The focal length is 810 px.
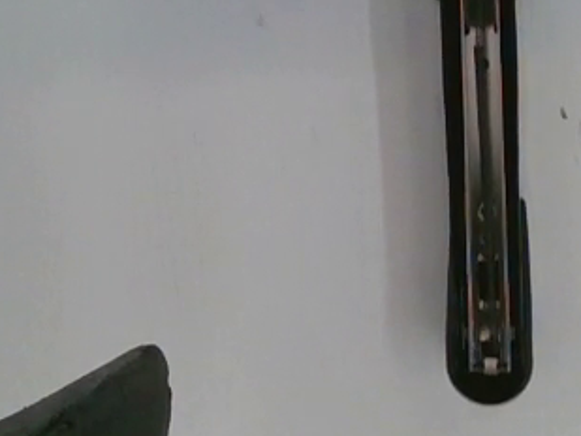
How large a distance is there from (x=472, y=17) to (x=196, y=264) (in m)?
0.130

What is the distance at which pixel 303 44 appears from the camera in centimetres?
29.5

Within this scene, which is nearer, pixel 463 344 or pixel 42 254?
pixel 463 344

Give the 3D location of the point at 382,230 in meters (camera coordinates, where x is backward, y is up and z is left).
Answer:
(-0.284, -0.004, -0.033)

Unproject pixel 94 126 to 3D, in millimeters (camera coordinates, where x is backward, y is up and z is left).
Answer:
(-314, 33, 70)

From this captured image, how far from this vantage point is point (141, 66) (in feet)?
1.019

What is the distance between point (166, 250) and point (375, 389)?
9.1 cm

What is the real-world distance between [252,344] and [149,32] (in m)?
0.119

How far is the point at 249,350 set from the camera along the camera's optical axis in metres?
0.295

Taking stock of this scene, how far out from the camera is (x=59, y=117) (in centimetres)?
31.8

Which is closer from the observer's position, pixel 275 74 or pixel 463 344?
pixel 463 344

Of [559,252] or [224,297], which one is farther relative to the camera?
[224,297]

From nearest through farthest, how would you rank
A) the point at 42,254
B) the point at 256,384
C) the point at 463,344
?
the point at 463,344, the point at 256,384, the point at 42,254

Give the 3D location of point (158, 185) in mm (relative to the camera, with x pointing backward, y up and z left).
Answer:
(-307, 11, 46)

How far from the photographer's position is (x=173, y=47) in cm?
30.8

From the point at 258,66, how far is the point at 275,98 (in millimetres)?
13

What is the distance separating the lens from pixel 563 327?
0.874 feet

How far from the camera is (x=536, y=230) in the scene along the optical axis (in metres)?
0.270

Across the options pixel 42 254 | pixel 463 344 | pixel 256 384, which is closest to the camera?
pixel 463 344

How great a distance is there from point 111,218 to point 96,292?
0.090 feet

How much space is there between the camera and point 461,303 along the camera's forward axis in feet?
0.816

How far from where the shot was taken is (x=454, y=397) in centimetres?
27.5
